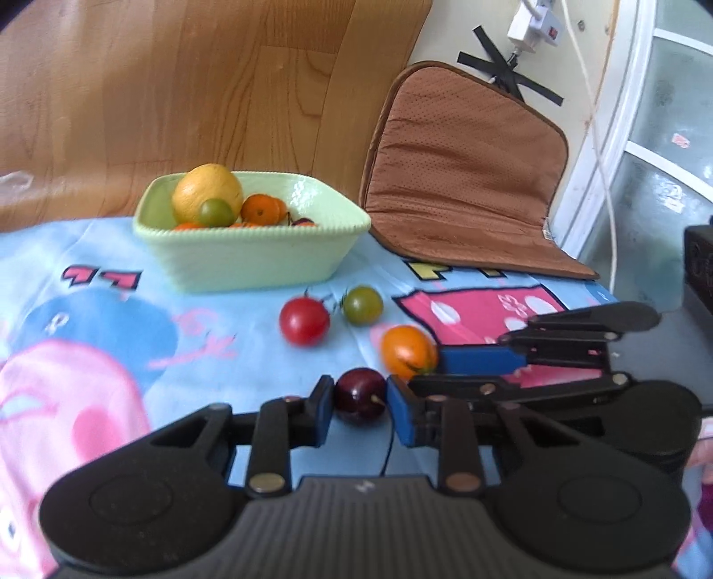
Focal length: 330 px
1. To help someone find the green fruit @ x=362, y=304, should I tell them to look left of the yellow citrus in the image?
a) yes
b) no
b
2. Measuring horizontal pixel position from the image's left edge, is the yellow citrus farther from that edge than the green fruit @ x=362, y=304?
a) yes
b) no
b
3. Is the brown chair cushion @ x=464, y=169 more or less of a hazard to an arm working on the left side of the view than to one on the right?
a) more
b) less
b
